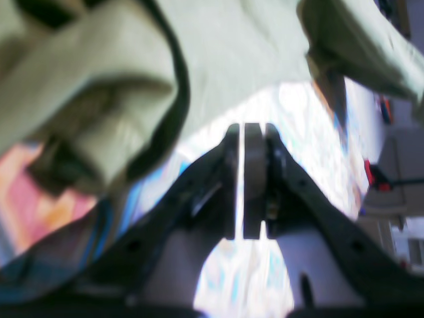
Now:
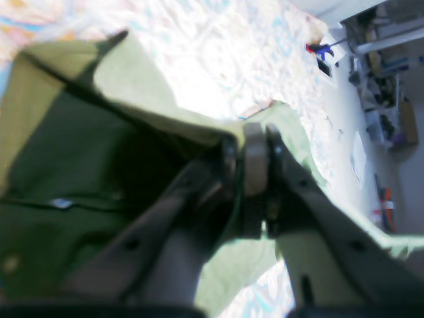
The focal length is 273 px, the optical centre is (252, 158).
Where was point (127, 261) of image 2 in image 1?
on the gripper
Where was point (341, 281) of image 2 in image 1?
on the gripper
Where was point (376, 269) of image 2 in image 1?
on the gripper
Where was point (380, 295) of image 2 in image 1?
on the gripper
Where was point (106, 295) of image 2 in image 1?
on the gripper
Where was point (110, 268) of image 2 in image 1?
on the gripper
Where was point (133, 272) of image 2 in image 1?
on the gripper
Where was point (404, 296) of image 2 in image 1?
on the gripper
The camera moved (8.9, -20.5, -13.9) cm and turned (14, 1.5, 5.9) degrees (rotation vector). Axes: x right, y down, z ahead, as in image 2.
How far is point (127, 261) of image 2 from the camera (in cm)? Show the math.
In image 1: it moves with the camera, so can't triangulate
Depth by eye ≈ 5.8 cm
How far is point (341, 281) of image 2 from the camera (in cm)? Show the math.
In image 1: it moves with the camera, so can't triangulate
Depth by eye ≈ 5.8 cm
